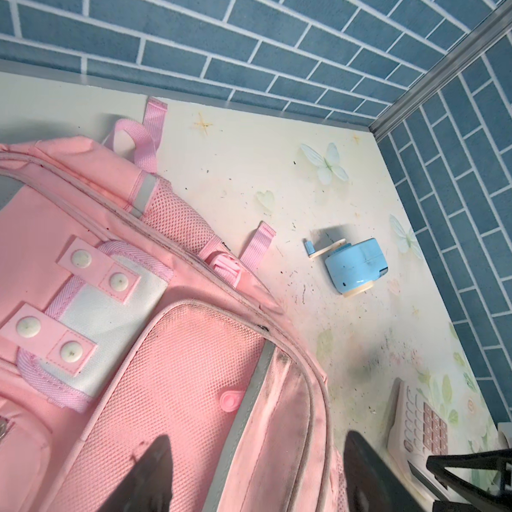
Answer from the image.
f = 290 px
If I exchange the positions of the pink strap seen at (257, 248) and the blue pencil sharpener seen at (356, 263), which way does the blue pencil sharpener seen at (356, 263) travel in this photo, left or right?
left

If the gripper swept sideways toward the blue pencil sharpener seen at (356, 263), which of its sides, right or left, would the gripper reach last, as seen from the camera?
right

